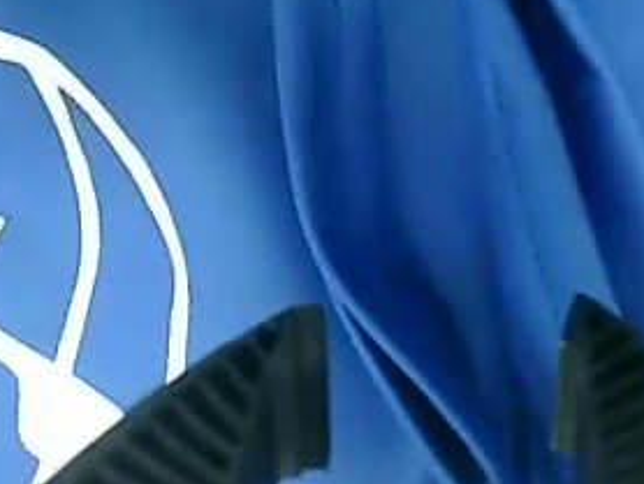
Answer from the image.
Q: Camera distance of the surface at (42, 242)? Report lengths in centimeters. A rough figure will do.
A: Estimated at 19 centimeters.
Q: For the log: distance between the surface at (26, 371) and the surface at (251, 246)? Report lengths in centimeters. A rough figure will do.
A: The distance is about 5 centimeters.
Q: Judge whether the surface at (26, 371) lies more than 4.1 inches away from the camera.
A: Yes
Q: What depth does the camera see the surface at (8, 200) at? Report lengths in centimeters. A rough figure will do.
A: The depth is 19 centimeters.
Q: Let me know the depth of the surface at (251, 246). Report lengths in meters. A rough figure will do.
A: The camera is 0.18 meters from the surface at (251, 246).
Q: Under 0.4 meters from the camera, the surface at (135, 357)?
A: Yes
